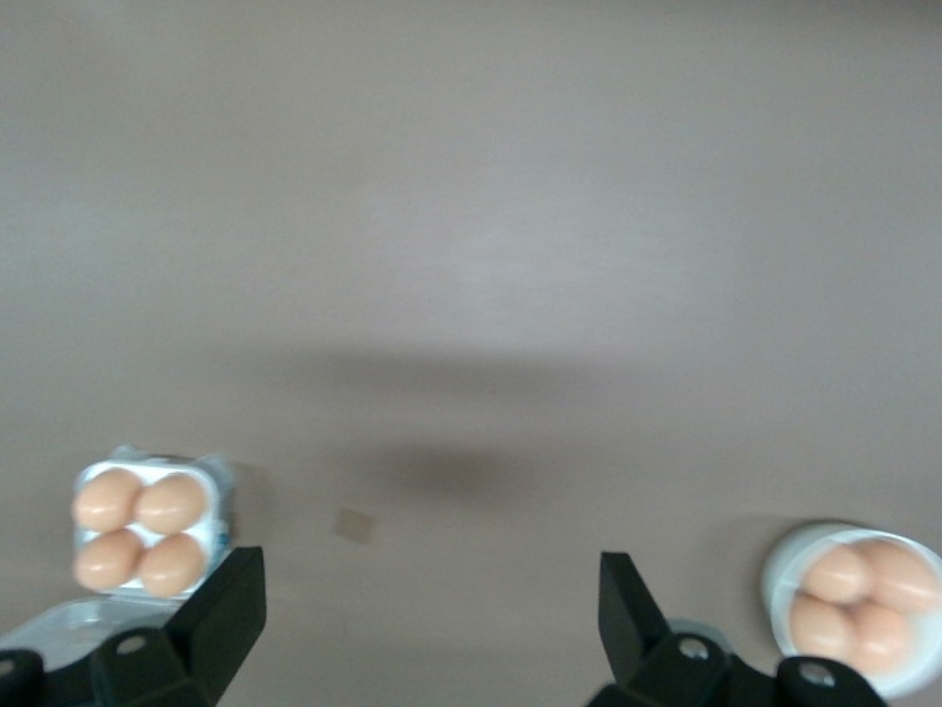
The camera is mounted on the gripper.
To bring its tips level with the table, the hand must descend 272mm.
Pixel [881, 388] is 0mm above the table.
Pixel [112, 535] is 45mm above the table.
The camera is 430mm above the table.
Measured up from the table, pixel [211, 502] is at 31mm.
